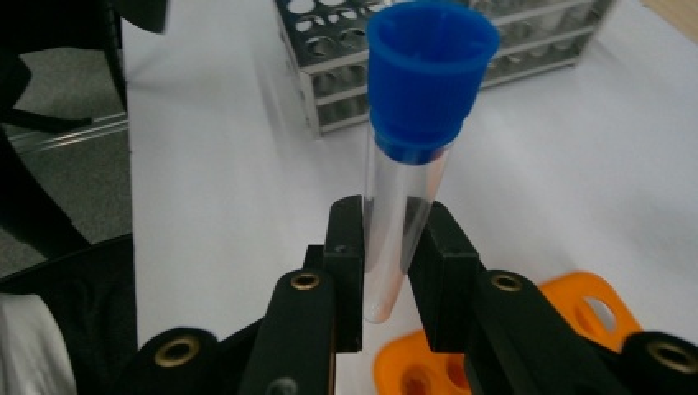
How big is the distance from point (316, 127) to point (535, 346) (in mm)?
245

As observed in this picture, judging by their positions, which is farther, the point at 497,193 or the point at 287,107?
the point at 287,107

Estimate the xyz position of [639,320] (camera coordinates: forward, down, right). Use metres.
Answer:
(0.210, 0.072, 0.173)

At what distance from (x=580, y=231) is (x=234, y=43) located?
34.0 cm

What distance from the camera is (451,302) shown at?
7.5cm

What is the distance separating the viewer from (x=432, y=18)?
0.04 meters

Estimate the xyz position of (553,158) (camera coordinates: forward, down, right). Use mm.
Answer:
(269, -30, 156)

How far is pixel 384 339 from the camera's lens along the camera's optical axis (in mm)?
212

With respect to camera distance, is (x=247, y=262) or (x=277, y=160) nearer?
(x=247, y=262)

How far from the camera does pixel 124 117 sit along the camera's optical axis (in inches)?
47.95

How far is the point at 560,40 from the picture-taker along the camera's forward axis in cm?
29.3

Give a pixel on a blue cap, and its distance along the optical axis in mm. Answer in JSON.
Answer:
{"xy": [425, 83], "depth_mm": 39}

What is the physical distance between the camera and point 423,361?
16.1 centimetres

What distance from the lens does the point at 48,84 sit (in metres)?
1.35

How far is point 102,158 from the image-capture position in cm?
115.3

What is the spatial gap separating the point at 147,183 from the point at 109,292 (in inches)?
5.72

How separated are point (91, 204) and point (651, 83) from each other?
1.30 metres

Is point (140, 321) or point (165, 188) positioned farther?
point (165, 188)
